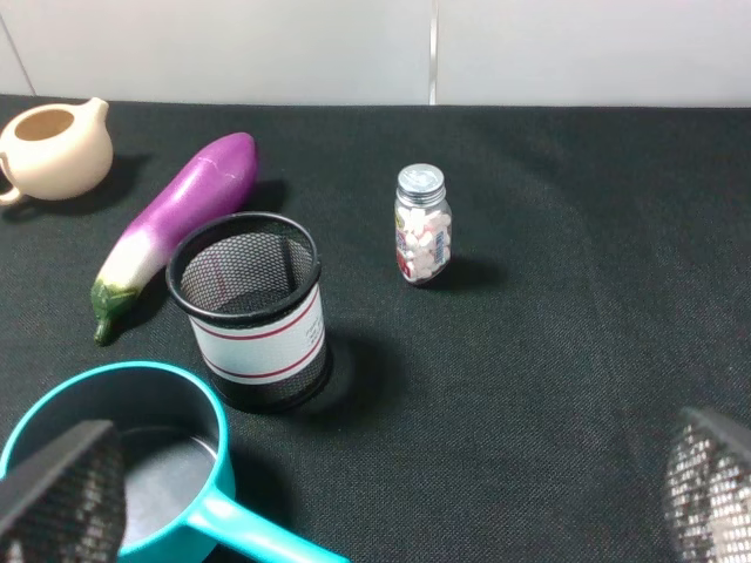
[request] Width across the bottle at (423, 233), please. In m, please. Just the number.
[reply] 0.039
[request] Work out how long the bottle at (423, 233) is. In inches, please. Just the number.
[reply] 3.5
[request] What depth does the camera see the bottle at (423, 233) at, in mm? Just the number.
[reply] 493
